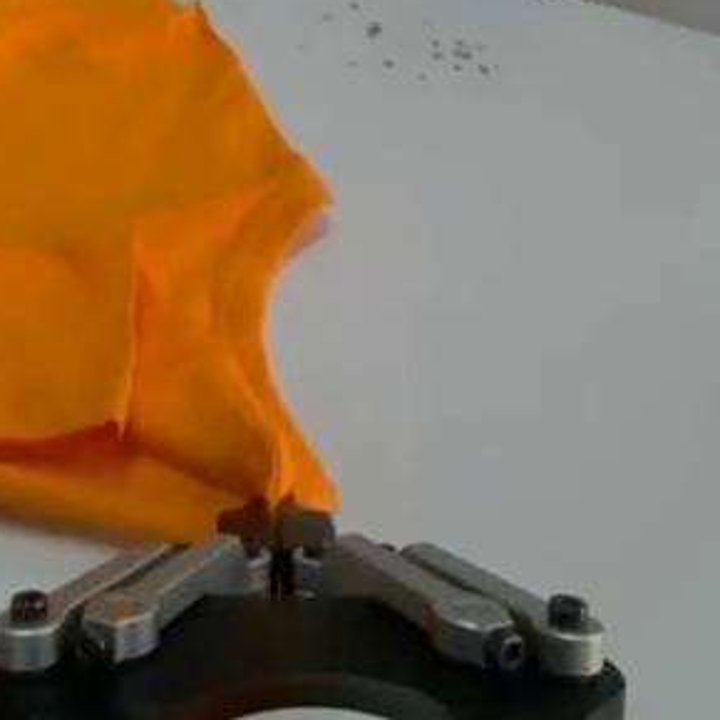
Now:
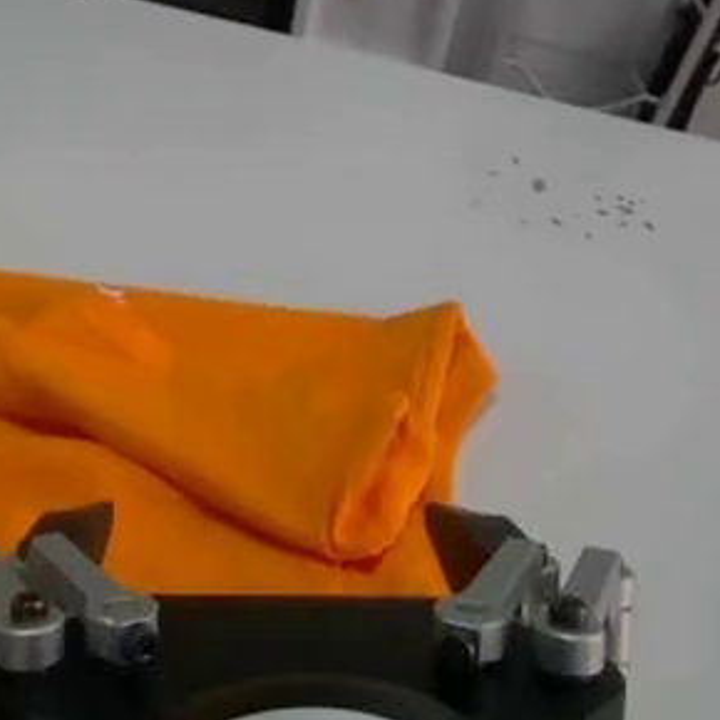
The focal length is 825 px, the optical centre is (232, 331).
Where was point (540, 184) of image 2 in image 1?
[375, 29]
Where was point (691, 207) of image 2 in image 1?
[530, 54]
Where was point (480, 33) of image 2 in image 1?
out of view
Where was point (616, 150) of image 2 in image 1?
out of view
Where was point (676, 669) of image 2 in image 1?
[455, 483]
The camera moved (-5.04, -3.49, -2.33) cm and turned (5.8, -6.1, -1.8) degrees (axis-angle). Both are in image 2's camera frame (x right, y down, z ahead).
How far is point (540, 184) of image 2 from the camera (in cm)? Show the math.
Same point in image 1: (375, 29)
Lens distortion: small
Corrected for the turn = (375, 29) rotated by (-5.8, 6.1, 1.8) degrees = (470, 120)
Disparity in x = 470 - 540 = -70 px
Pixels from centre = 470 - 232 = 238 px
Depth = (focal length · move right - pixels from centre · move ahead) / disparity = (825 · (-5.04) - 238 · (-2.33)) / (-70) = (-4158 - (-554.54)) / (-70) = -3603.46 / (-70) = 51.5 cm
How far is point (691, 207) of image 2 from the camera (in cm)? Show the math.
Same point in image 1: (530, 54)
Lens distortion: small
Corrected for the turn = (530, 54) rotated by (-5.8, 6.1, 1.8) degrees = (631, 145)
Disparity in y = 145 - 207 = -62 px
Pixels from centre = 145 - 331 = -186 px
Depth = (focal length · move down - pixels from centre · move ahead) / disparity = (825 · (-3.49) - (-186) · (-2.33)) / (-62) = (-2879.25 - 433.38) / (-62) = -3312.63 / (-62) = 53.4 cm
